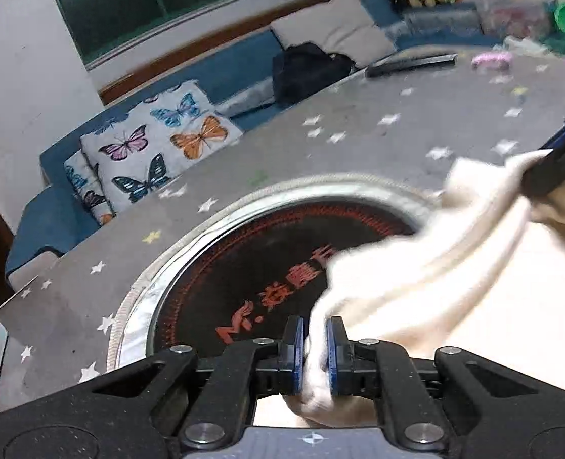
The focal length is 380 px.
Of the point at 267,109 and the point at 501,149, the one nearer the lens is the point at 501,149.
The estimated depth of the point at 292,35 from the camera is 184 cm.
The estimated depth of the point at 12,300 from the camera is 46 cm.
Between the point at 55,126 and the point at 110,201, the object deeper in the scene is the point at 55,126.
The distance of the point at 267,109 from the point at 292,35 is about 46 cm.
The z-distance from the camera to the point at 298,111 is 60 cm.
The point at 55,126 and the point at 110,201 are 67 cm apart.
